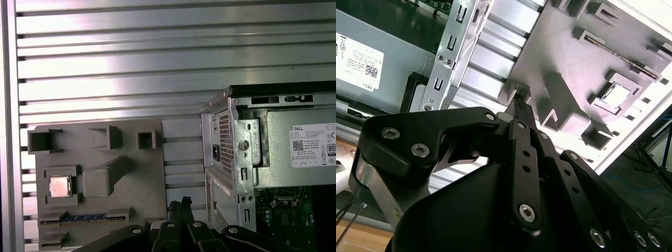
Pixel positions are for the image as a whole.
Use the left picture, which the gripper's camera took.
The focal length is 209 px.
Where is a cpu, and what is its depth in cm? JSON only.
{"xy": [60, 187], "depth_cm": 34.1}
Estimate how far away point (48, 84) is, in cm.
36.8
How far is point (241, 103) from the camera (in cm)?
19.8
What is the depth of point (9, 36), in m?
0.37
